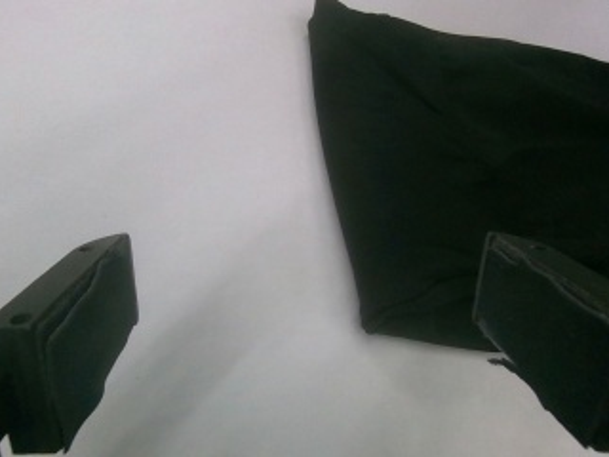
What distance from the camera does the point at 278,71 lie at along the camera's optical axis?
22.4cm

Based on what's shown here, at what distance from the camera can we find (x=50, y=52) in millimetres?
184

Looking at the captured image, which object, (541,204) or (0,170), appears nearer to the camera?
(0,170)

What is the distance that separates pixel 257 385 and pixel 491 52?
251mm

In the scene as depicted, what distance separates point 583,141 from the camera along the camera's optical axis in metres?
0.259

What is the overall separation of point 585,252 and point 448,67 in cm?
12.5

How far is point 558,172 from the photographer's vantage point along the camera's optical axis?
240mm

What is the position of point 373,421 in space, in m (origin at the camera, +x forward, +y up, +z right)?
(0.145, -0.067, 0.024)

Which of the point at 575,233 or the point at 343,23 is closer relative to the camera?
the point at 575,233

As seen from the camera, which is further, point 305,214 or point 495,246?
point 305,214

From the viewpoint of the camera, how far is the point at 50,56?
0.183 meters

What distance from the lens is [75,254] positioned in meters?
0.081

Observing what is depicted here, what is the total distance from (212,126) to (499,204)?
14.6cm

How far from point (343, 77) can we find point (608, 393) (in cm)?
19.8

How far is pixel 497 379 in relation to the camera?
0.553ft

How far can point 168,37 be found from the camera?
0.213 meters

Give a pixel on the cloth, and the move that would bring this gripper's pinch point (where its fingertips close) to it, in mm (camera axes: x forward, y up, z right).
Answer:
(478, 143), offset (119, 53, 95)

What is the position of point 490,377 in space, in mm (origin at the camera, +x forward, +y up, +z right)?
(168, -58, 72)
